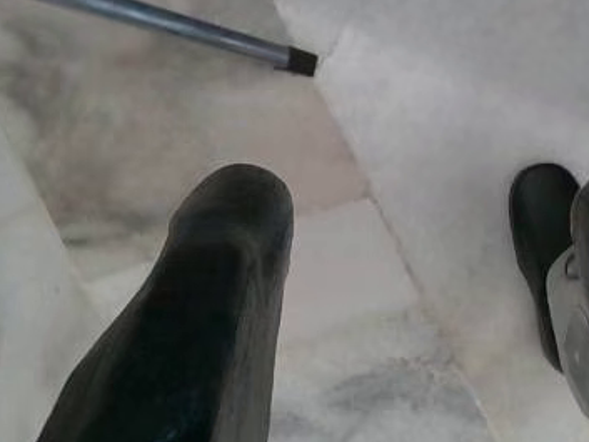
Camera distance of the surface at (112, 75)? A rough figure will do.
64 centimeters.
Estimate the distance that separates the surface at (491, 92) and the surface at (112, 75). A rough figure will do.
35 centimeters.
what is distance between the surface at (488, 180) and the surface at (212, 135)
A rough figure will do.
26 centimeters.
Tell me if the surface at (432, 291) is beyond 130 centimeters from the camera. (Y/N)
N.
